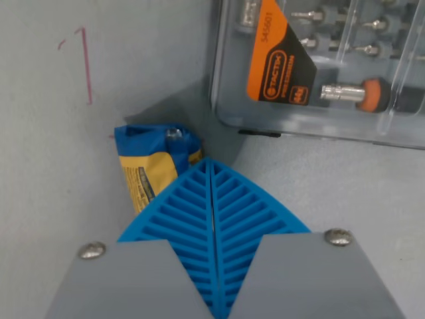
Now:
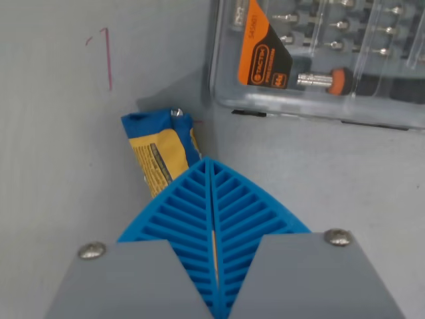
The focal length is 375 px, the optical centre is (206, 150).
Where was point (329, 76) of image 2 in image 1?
[360, 88]
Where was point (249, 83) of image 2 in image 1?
[261, 98]
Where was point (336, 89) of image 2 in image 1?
[369, 104]
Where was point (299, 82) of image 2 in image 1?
[323, 95]
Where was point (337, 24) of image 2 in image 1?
[373, 24]
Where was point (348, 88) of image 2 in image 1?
[385, 103]
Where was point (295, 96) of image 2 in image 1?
[318, 114]
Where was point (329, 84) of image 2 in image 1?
[361, 99]
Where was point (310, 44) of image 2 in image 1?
[338, 49]
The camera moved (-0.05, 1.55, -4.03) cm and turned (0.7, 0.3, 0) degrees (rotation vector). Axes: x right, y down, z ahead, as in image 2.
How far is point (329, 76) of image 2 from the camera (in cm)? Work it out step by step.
In image 1: (360, 88)
Lens distortion: small
Corrected for the turn = (360, 88) rotated by (-0.7, -0.3, 0) degrees = (357, 93)
Disparity in x = 357 - 329 = 28 px
Pixels from centre = 357 - 206 = 151 px
Depth = (focal length * move right - pixels from centre * move ahead) / disparity = (375 * (-0.05) - 151 * (-4.03)) / 28 = (-18.75 - (-608.53)) / 28 = 589.78 / 28 = 21.1 cm
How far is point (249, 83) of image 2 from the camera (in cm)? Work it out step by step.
In image 1: (261, 98)
Lens distortion: small
Corrected for the turn = (261, 98) rotated by (-0.7, -0.3, 0) degrees = (259, 103)
Disparity in y = 103 - 83 = 20 px
Pixels from centre = 103 - 150 = -47 px
Depth = (focal length * move down - pixels from centre * move ahead) / disparity = (375 * 1.55 - (-47) * (-4.03)) / 20 = (581.25 - 189.41) / 20 = 391.84 / 20 = 19.6 cm
